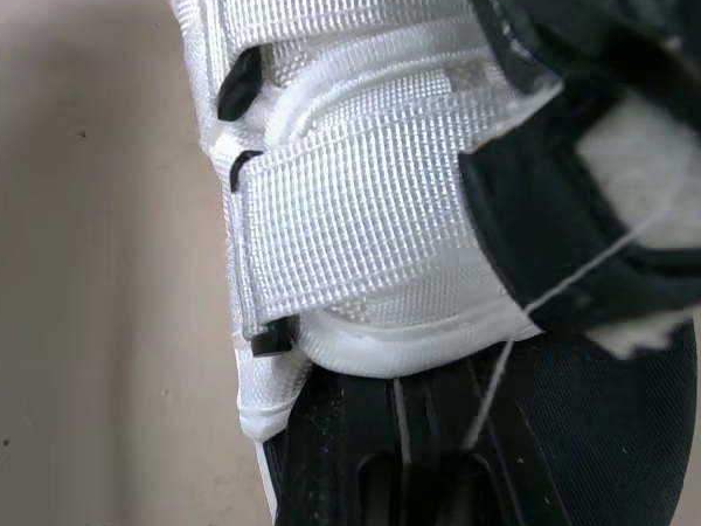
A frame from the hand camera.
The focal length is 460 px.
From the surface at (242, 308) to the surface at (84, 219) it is 8.8 cm.
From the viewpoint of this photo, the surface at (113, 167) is 13.2 cm away.
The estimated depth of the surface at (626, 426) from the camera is 8.6 cm.
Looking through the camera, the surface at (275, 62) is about 6.6 cm away.
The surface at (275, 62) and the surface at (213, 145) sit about 1.6 cm from each other.
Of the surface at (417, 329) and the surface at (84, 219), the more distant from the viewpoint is the surface at (84, 219).
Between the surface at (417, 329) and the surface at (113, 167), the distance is 11.1 cm.
